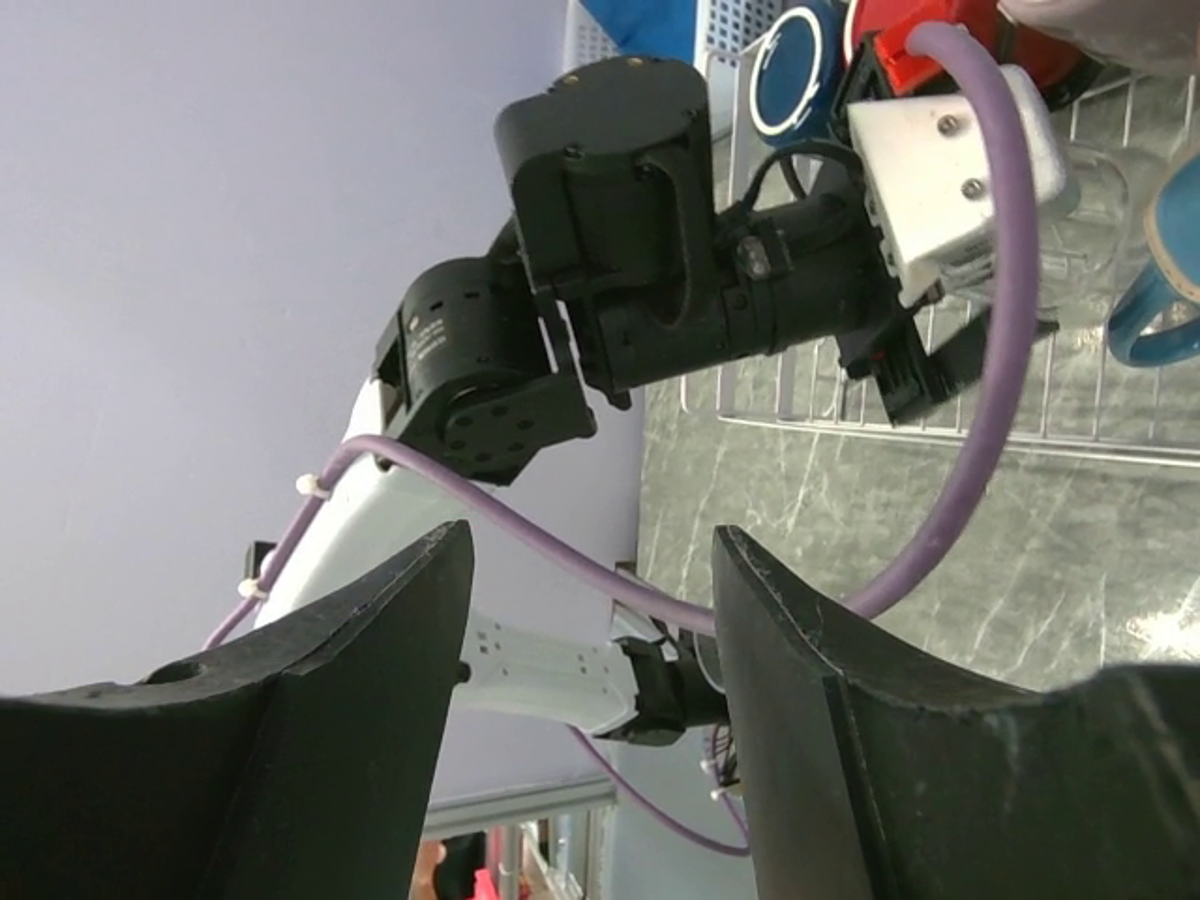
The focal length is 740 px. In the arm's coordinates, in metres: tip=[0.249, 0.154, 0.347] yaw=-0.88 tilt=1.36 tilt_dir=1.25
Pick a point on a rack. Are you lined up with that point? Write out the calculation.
Rack: pixel (1050, 447)
Going straight down, the gripper lands: right of the image
Gap right in the image ≈ -0.153 m
Gap up in the image ≈ 0.044 m
Image right, in the arm's axes = (cos(yaw), sin(yaw)) = (cos(-0.88), sin(-0.88)) = (0.637, -0.771)
Image up, in the arm's axes = (-sin(yaw), cos(yaw)) = (0.771, 0.637)
Move = gap right × image right + gap up × image up = -0.153 × (0.637, -0.771) + 0.044 × (0.771, 0.637) = (-0.064, 0.146) m
Target = tip + move = (0.249, 0.154) + (-0.064, 0.146) = (0.185, 0.300) m
Length of the move = √((-0.064)² + 0.146²) = 0.159 m
Lined up (within 0.02 m)? 0.159 ≥ 0.02, so no
